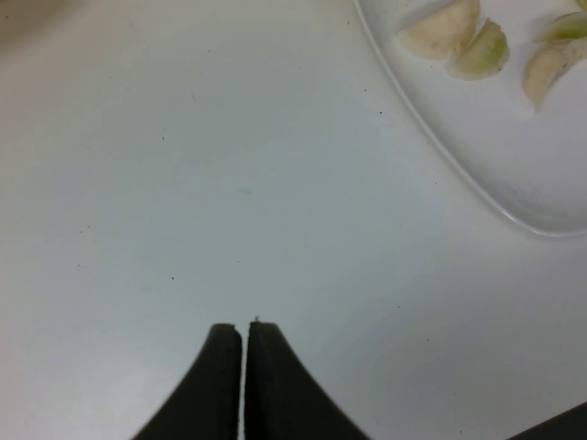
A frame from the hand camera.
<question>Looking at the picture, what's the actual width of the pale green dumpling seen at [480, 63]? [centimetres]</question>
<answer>about 2.6 centimetres</answer>
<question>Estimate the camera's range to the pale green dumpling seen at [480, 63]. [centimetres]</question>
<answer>about 36.0 centimetres</answer>
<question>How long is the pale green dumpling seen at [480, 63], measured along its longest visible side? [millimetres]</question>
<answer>about 40 millimetres</answer>
